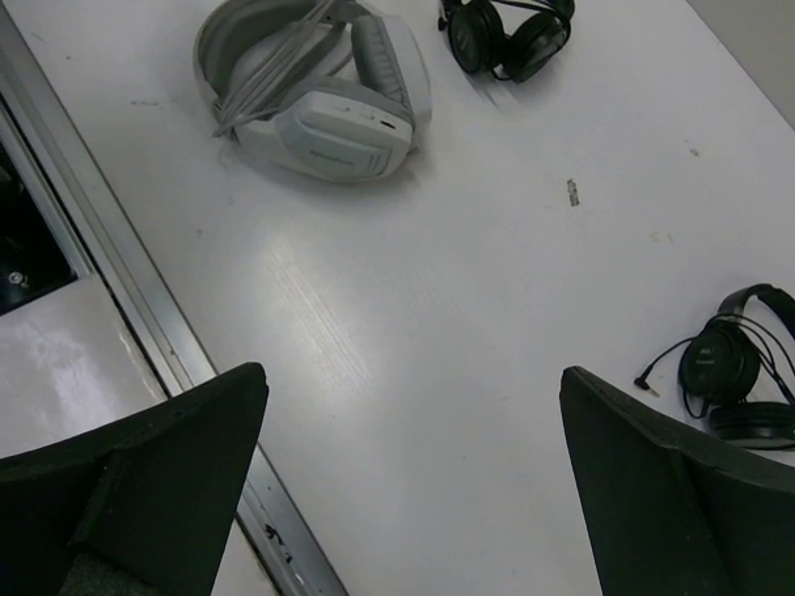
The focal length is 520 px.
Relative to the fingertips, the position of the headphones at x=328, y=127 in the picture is higher.
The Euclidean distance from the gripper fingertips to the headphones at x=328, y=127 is 12.6in.
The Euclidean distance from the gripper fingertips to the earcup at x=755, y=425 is 16.1in.
